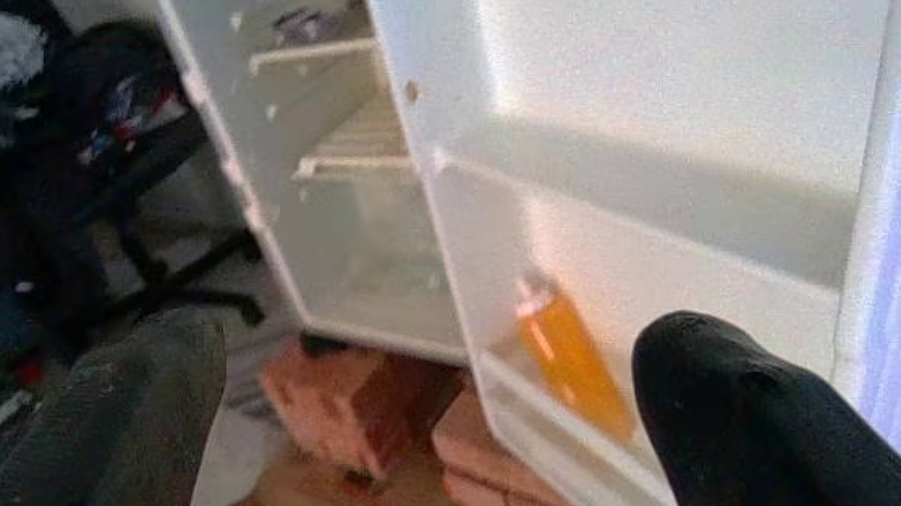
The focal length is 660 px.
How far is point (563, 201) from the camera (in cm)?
43.9
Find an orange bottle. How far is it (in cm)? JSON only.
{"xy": [550, 325], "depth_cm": 63.2}
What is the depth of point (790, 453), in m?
0.065
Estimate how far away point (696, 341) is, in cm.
8.7
